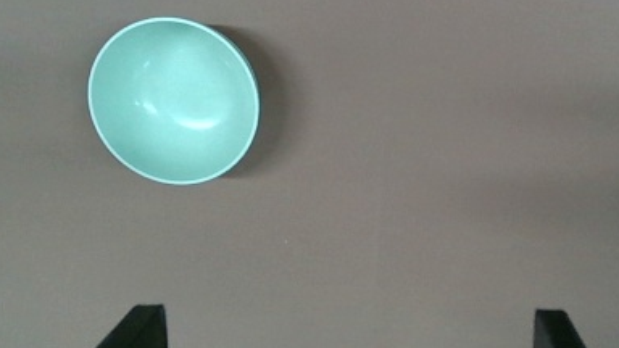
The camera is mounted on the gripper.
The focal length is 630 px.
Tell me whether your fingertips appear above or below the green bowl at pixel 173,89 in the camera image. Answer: Below
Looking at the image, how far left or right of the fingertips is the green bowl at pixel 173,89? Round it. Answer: Left: 18 cm
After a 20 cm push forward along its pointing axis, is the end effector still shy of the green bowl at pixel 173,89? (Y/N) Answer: Y
